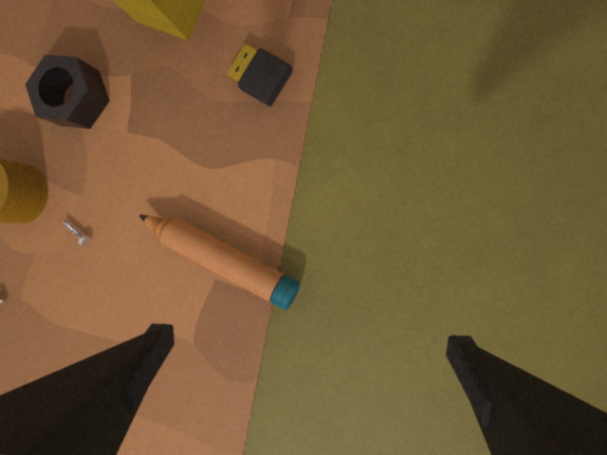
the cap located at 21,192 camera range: 247 millimeters
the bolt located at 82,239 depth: 253 millimeters
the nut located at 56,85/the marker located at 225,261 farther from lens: the nut
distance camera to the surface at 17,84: 275 millimeters
